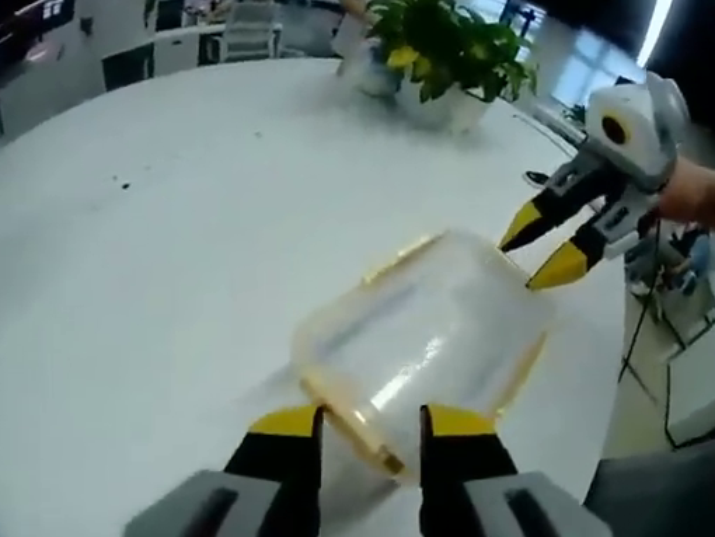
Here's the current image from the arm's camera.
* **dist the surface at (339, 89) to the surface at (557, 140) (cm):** 111.6
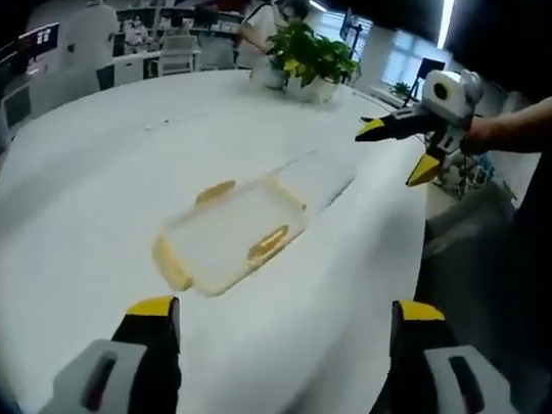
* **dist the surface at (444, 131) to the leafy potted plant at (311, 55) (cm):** 63.1
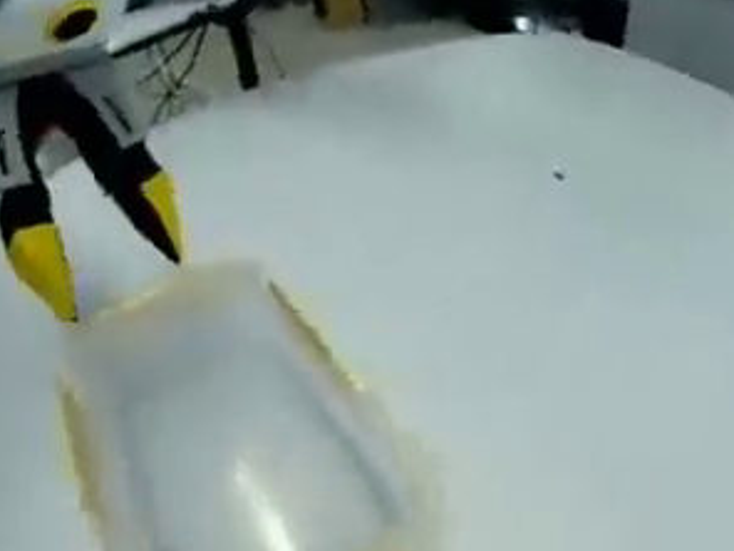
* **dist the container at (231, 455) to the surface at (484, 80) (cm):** 63.9
